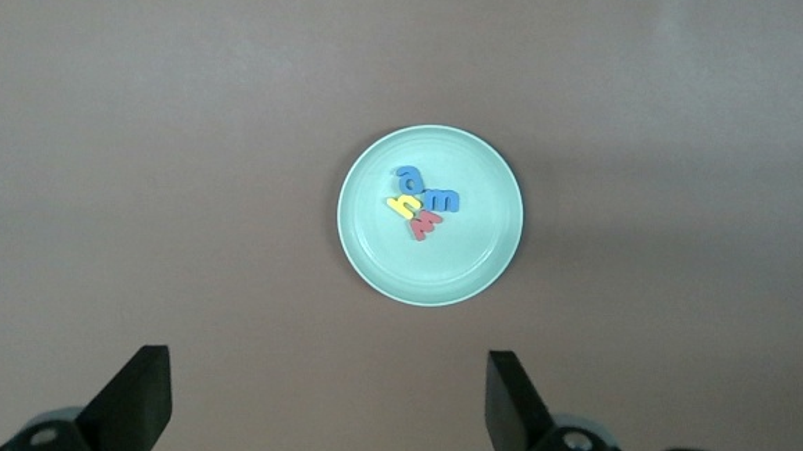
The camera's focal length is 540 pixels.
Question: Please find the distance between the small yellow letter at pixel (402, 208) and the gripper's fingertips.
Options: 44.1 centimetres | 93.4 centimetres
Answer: 44.1 centimetres

